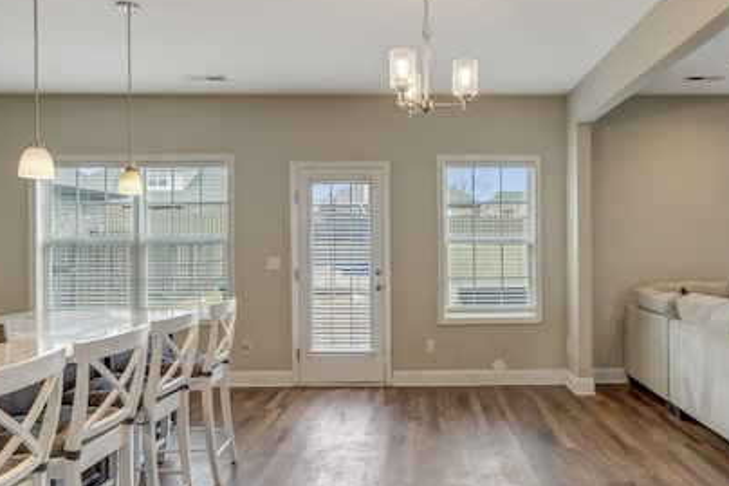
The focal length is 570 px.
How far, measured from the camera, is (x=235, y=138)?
5522 millimetres

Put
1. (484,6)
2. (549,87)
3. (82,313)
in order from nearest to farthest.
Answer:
(484,6) → (82,313) → (549,87)

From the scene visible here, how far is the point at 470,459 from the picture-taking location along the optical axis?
346 centimetres

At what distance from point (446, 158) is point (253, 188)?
1822mm

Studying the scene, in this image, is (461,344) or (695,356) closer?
(695,356)

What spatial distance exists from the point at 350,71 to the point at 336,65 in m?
0.16

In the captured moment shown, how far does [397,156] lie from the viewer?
5.33 m

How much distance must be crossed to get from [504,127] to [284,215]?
222 cm

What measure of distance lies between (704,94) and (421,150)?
8.92 ft

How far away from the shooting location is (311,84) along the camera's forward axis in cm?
503

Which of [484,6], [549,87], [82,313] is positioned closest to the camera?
[484,6]

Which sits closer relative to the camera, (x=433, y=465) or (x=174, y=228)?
(x=433, y=465)

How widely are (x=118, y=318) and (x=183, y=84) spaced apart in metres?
2.37

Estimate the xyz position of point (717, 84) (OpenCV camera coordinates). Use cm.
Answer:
(309, -139, 464)

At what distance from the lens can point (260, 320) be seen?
5488 millimetres

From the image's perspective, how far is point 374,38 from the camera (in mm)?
3862

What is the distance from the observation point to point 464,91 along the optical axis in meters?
2.73

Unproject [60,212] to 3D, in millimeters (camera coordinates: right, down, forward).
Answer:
(-2791, -286, 5720)

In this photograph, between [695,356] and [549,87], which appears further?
[549,87]

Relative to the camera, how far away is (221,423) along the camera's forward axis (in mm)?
4442

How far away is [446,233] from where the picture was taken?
5303 millimetres

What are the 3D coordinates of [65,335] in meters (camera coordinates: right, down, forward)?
(-1.46, 0.46, 3.05)

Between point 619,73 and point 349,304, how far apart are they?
3.05 m
